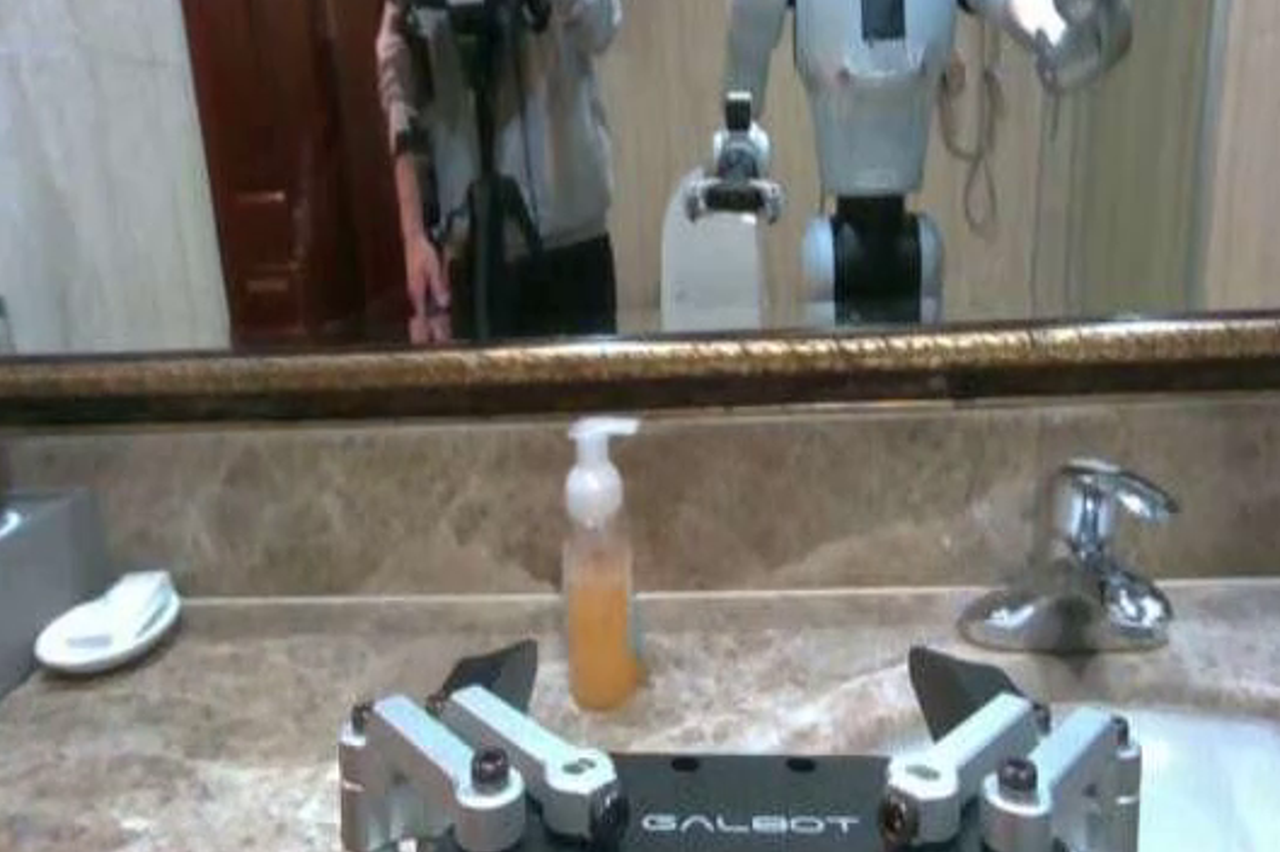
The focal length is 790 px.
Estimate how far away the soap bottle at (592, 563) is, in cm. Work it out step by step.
Real span ≈ 4.1 cm
Opposite edges: (564, 564), (630, 563)
Span in the image = √((630 − 564)² + (564 − 563)²) = 66 px
Distance = focal length × real span / span in the image = 790 × 4.1 / 66 = 49.1 cm
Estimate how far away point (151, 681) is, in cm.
54.3
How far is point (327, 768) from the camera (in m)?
0.46
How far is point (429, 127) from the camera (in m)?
1.39
